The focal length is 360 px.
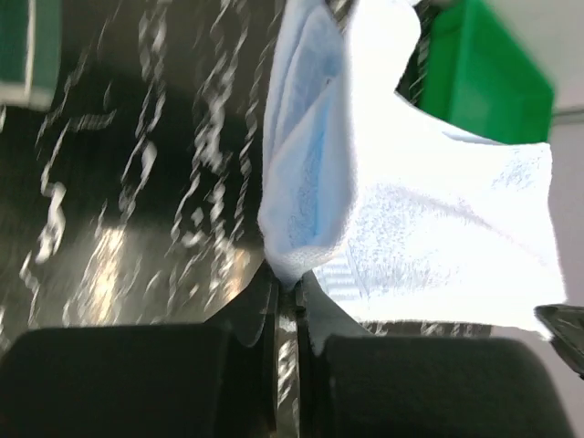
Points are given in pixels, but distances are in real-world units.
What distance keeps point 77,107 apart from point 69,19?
0.193 feet

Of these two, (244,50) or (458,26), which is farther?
(458,26)

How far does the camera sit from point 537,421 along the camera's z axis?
1.15 inches

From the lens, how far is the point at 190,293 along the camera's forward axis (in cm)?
32.2

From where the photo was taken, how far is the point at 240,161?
33.8 centimetres

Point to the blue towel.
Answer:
(401, 192)

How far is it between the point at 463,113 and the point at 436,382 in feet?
2.081

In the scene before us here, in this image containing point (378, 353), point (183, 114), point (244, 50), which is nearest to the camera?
point (378, 353)

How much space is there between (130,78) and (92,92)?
0.100 ft

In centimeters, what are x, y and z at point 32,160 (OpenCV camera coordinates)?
(-17.8, -4.2, 24.0)

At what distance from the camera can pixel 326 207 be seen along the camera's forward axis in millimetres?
127

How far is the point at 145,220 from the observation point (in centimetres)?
29.0

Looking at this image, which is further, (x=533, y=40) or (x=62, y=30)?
(x=533, y=40)

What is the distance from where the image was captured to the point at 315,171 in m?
0.131

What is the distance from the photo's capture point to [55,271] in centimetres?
25.6

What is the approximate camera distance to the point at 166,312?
0.310 meters

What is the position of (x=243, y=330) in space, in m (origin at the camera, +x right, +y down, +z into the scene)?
(-0.011, 0.023, 0.075)

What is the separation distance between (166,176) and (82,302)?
117 mm
